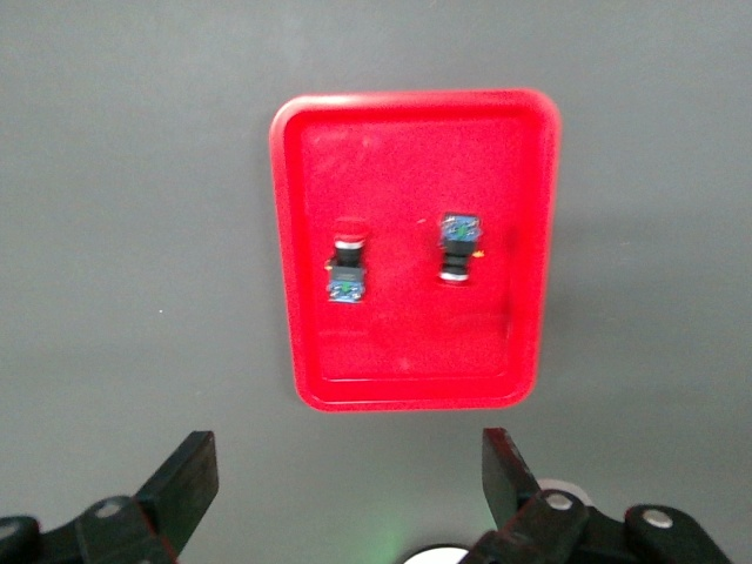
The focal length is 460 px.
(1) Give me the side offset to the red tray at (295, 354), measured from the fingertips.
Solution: Looks like 0.082 meters left.
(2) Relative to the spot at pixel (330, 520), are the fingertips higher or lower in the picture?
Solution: In the picture, the fingertips appear higher than the spot at pixel (330, 520).
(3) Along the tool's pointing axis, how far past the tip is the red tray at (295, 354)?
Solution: Roughly 0.330 meters ahead of the tips.
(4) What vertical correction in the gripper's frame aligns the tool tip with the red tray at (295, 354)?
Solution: Shift 0.040 meters down.
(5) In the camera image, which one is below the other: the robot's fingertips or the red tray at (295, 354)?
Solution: In the camera image, the robot's fingertips are below the red tray at (295, 354).
